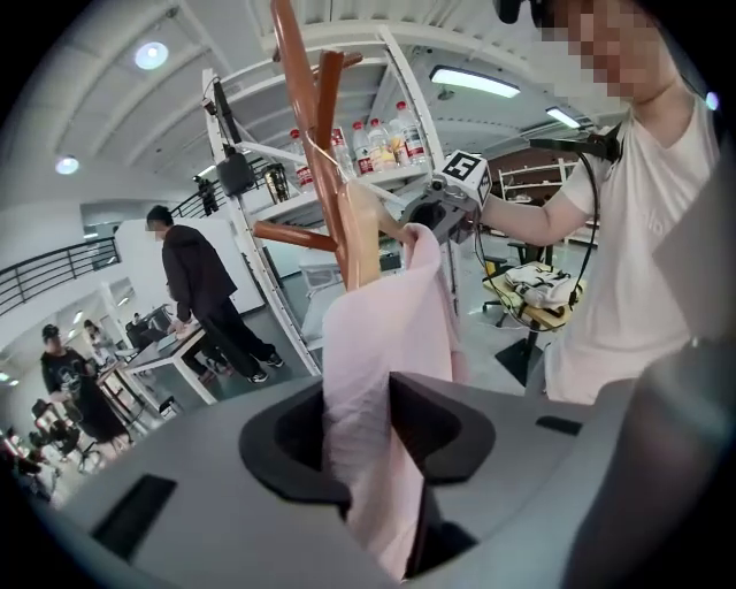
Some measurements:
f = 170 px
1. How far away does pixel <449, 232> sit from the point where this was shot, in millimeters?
approximately 259 millimeters
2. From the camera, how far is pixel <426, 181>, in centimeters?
approximately 48.9 centimeters
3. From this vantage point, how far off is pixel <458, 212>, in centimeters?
approximately 25.0 centimeters
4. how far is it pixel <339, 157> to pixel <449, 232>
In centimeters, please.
approximately 41.2 centimeters
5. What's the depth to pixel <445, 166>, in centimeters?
approximately 24.9 centimeters
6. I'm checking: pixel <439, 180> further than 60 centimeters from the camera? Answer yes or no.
no
